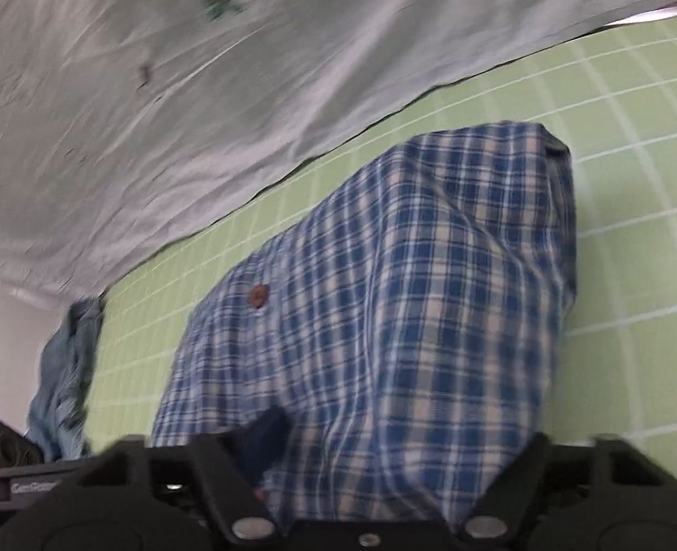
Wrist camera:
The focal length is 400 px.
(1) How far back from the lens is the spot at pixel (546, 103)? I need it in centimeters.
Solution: The depth is 21.1 centimeters.
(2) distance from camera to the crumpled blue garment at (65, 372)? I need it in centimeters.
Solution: 55.4 centimeters, roughly.
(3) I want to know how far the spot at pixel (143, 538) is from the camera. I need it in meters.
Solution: That's 0.047 meters.
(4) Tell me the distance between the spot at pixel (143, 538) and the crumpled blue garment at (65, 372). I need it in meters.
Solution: roughly 0.683 meters
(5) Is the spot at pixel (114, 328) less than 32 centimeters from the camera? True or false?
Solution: false
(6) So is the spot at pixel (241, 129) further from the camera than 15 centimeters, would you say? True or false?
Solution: true
